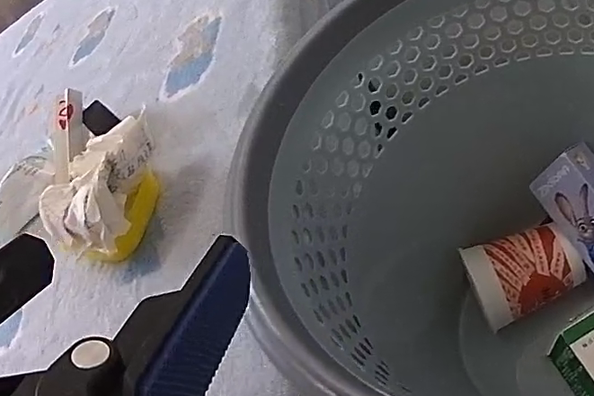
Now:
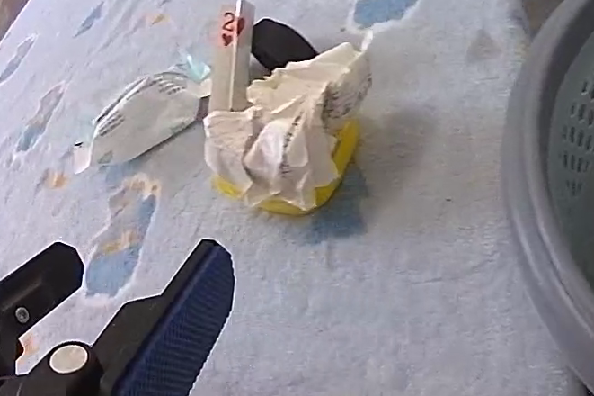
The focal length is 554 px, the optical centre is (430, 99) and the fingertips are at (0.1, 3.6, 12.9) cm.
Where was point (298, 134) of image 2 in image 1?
[91, 196]
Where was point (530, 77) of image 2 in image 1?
[251, 123]
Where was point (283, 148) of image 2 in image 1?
[84, 208]
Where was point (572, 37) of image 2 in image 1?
[298, 77]
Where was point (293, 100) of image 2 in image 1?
[90, 169]
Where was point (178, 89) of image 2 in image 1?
[37, 170]
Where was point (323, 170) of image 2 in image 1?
[118, 223]
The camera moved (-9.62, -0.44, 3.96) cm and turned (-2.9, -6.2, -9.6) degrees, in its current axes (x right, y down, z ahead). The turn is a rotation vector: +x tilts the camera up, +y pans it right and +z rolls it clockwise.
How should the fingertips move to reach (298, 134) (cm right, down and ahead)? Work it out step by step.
In image 1: (91, 196)
Lens distortion: too large to triangulate
Depth ≈ 21.9 cm
Right of the camera = (x − centre x) × depth / focal length = (298 − 430) × 21.9 / 554 = -5.2 cm
Down from the camera = (y − centre y) × depth / focal length = (134 − 99) × 21.9 / 554 = 1.4 cm
From the fingertips = (right, down, depth) − fingertips = (-5.2, 1.4, 21.9) − (0.1, 3.6, 12.9) = (-5.3, -2.2, 9.0) cm
Is that point where the fingertips would close? no
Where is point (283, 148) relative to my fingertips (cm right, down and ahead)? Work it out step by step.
In image 1: (84, 208)
Lens distortion: too large to triangulate
Depth ≈ 22.0 cm
Right of the camera ≈ -6.0 cm
Down from the camera ≈ 2.0 cm
From the fingertips = (right, down, depth) − fingertips = (-6.0, 2.0, 22.0) − (0.1, 3.6, 12.9) = (-6.1, -1.6, 9.1) cm
Is that point where the fingertips would close? no
